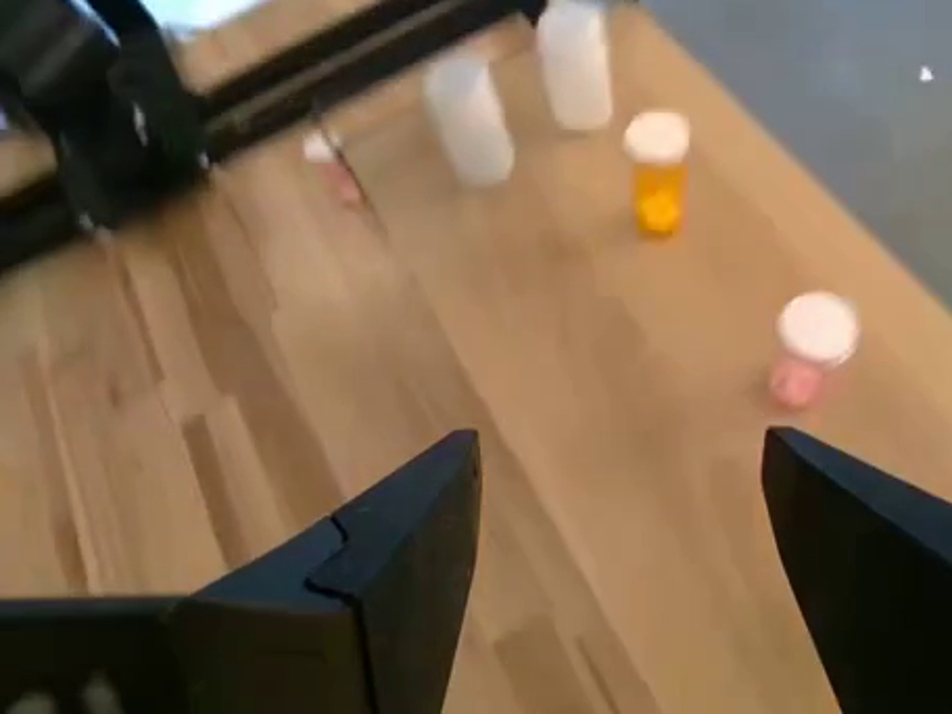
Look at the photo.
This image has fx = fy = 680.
Reading this image like a line of Arabic text, which would you reach first, the cap at pixel (817, 320) or the white bottle at pixel (570, 26)? Answer: the cap
If this photo were flipped horizontally, which side of the cap at pixel (817, 320) would the white bottle at pixel (570, 26) appear on, left or right? Answer: right
